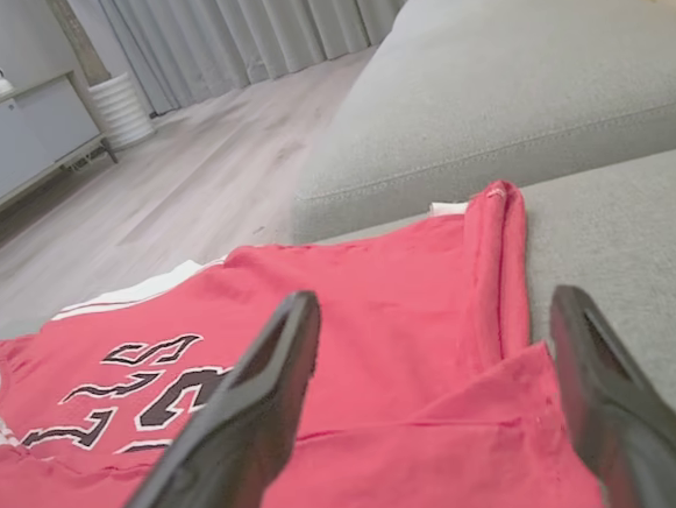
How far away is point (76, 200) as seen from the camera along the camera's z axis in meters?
2.74

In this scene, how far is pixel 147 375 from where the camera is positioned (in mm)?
340

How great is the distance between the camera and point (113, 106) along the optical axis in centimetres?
335.3

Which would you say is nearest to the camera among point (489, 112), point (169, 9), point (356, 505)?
point (356, 505)

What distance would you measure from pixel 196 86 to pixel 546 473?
4253mm

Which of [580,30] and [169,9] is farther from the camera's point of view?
[169,9]

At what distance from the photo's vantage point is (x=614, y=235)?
283 mm

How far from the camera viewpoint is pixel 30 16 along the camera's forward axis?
3413 millimetres

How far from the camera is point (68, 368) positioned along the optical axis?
0.39 metres

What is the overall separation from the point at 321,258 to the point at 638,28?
22.64 inches

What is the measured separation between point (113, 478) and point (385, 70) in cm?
83.8

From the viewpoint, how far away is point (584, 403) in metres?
0.08

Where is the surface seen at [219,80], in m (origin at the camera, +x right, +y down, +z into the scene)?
(-0.787, -1.170, 4.049)

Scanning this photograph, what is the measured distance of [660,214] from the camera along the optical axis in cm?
28.5

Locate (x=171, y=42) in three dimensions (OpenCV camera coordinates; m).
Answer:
(-1.081, -1.396, 3.991)

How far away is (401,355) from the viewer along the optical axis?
0.26 meters

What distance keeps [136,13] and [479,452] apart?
431.8 centimetres

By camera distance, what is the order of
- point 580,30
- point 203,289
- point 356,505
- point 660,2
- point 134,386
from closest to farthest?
point 356,505 < point 134,386 < point 203,289 < point 580,30 < point 660,2

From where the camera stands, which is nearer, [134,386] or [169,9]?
[134,386]

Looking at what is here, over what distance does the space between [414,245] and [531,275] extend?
8.8 cm

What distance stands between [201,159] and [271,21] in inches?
63.75

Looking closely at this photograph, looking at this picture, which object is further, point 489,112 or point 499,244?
point 489,112

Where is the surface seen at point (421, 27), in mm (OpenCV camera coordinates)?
(178, -482, 1208)
